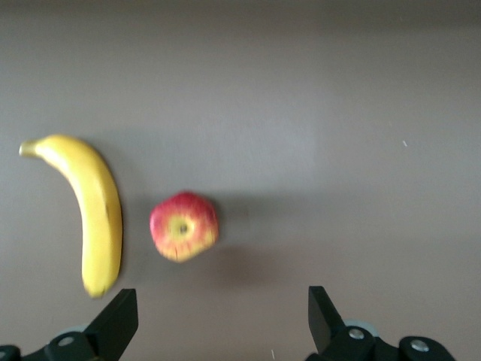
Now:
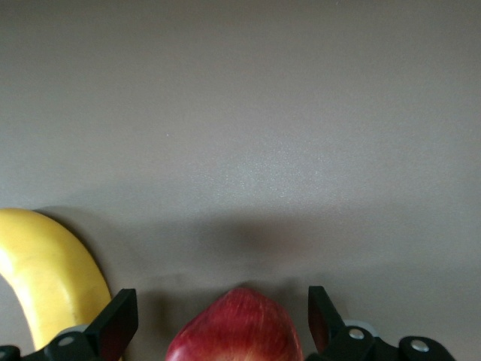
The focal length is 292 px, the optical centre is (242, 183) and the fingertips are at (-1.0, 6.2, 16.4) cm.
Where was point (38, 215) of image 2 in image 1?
[81, 141]
